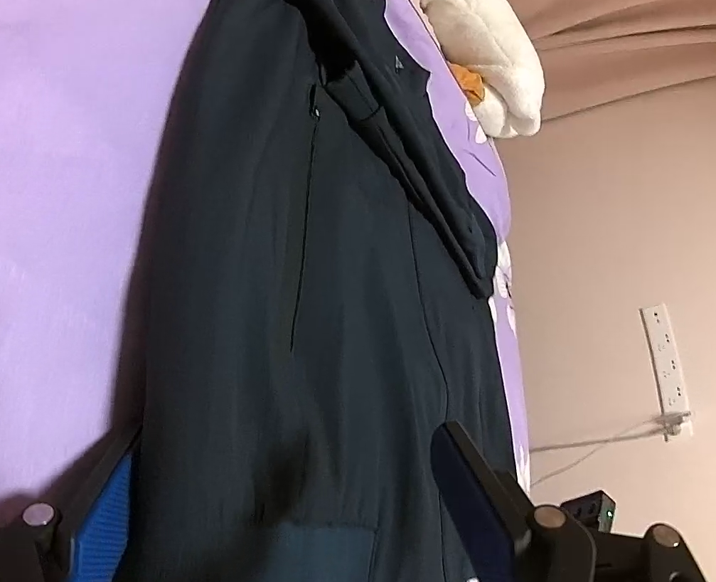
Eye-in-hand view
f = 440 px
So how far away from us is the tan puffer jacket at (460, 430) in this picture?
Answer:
I can't answer that: there isn't a tan puffer jacket in the photo.
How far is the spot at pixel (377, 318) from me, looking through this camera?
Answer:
Roughly 9.0 in from the viewpoint.
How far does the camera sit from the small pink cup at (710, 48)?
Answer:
I'd need a view that shows the small pink cup, and this one doesn't.
